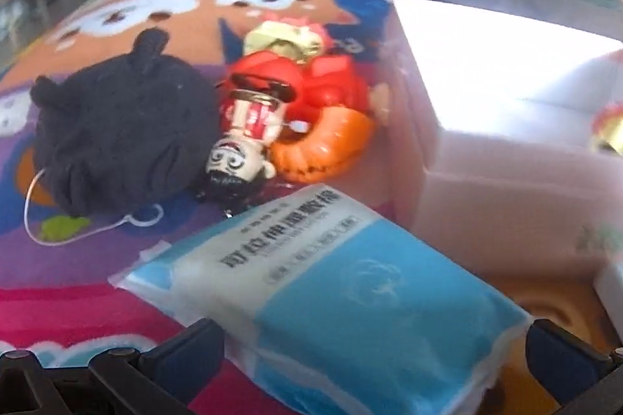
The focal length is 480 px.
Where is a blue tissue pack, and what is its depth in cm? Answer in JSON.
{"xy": [362, 328], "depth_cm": 12.2}
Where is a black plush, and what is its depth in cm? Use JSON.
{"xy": [127, 129], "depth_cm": 17.2}
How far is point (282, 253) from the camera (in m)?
0.14
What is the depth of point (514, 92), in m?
0.36
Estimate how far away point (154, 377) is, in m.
0.09
